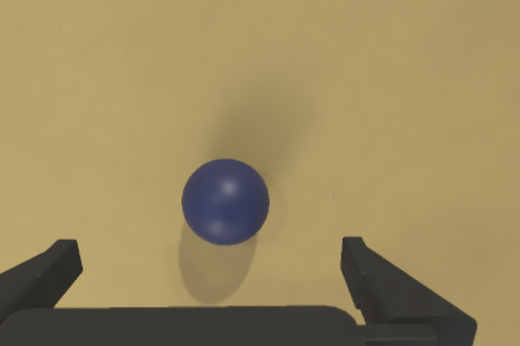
Is 4 cm more than the distance from the fingertips to the ball?
Options: Yes | No
Yes
Is point (189, 74) on the gripper's right or left side?
Options: right | left
left
Checking: how far is point (358, 93) from my camera right now?
Options: 11 cm | 19 cm | 6 cm
19 cm
